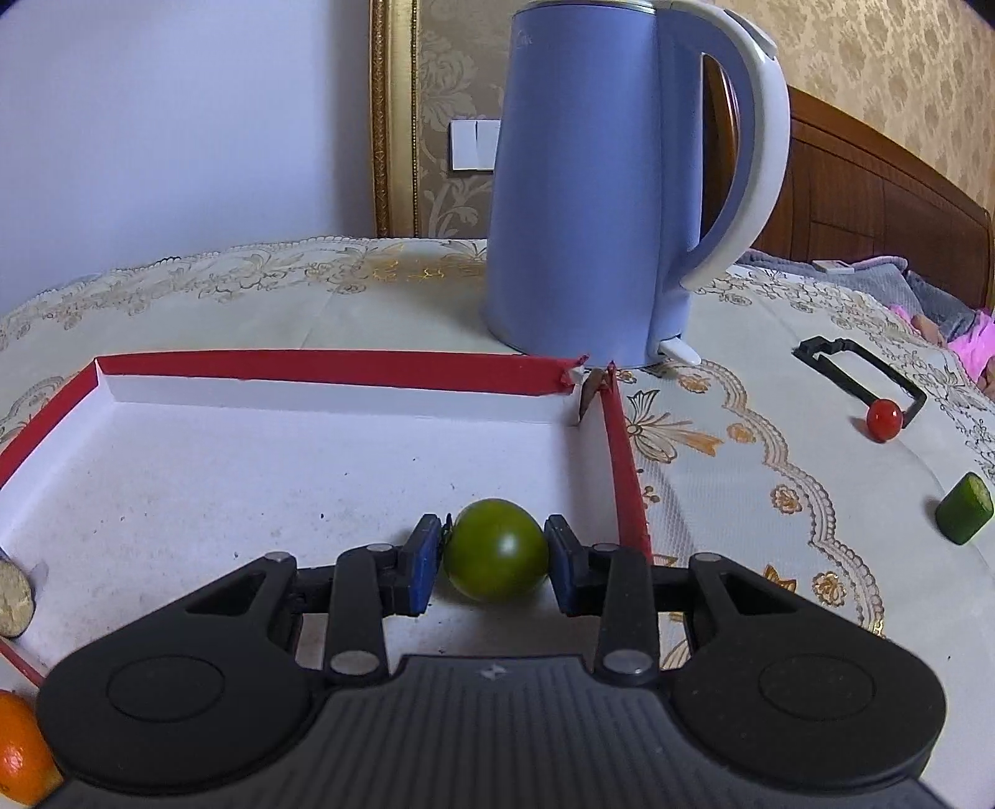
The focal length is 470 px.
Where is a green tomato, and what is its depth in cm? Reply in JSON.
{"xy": [498, 551], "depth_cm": 12.1}
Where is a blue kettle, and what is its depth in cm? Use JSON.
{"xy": [597, 187], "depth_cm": 22.2}
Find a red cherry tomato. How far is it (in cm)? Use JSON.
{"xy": [883, 418], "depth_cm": 21.7}
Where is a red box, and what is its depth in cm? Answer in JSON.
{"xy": [335, 368], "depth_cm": 21.9}
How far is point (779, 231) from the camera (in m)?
0.766
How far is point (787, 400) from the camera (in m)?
0.256
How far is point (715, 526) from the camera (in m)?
0.177
